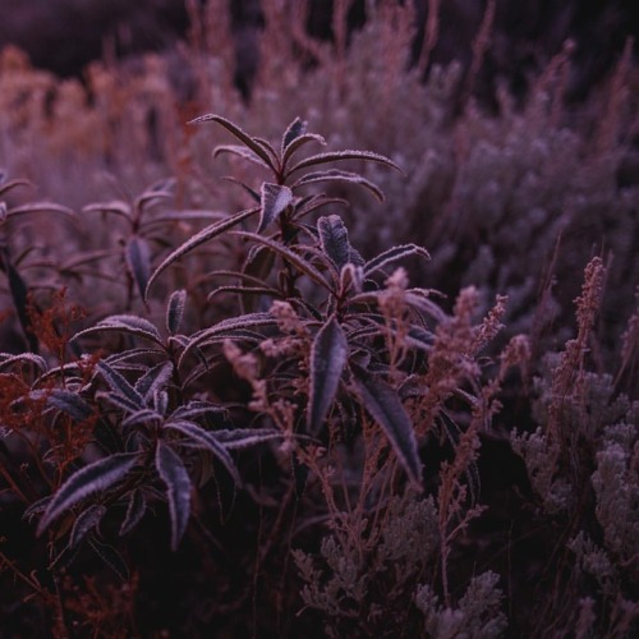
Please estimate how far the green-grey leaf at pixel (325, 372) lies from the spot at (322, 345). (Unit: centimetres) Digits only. 2.6
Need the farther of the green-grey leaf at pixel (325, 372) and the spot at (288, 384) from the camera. spot at (288, 384)
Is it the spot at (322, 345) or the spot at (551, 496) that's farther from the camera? spot at (551, 496)
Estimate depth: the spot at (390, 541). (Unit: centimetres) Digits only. 81.9
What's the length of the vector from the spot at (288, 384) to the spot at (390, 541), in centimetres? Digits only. 14.4
